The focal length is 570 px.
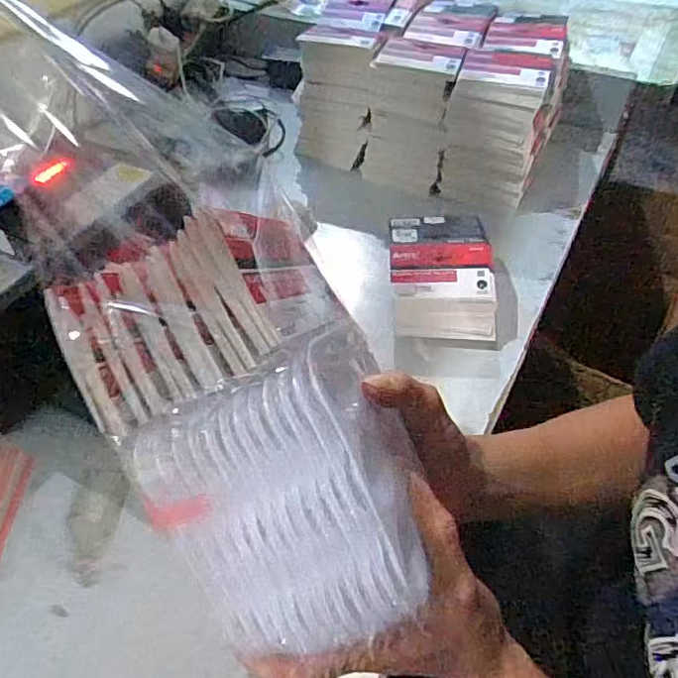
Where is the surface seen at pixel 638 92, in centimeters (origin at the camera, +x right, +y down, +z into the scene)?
(43.2, -35.5, 82.1)

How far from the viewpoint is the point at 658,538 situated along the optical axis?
1.008ft

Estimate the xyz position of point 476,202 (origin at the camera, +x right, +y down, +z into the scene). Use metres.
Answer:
(0.177, -0.176, 0.734)

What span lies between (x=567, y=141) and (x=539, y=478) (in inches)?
25.82

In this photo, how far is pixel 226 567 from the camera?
0.249m

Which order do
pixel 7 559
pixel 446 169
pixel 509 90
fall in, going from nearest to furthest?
pixel 7 559, pixel 509 90, pixel 446 169

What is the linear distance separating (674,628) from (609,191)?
0.824 m

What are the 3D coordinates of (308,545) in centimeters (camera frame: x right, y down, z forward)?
(-1.3, 8.7, 24.0)

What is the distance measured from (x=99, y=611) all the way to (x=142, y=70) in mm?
852

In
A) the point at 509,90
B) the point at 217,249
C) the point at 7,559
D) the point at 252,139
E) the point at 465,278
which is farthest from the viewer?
the point at 252,139

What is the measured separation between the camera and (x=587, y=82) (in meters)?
0.816

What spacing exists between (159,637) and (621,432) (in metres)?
0.355

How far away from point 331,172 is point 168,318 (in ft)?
2.039

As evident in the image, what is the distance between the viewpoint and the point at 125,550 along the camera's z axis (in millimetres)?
455

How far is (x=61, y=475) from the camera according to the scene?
498 millimetres

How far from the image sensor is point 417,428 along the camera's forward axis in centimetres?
30.2

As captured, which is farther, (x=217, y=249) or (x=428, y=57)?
(x=428, y=57)

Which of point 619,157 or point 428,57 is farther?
point 619,157

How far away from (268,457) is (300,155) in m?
0.668

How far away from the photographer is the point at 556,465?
1.191 ft

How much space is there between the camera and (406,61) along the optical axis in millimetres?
692

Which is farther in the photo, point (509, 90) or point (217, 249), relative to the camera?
point (509, 90)

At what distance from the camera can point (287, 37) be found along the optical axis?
38.24 inches
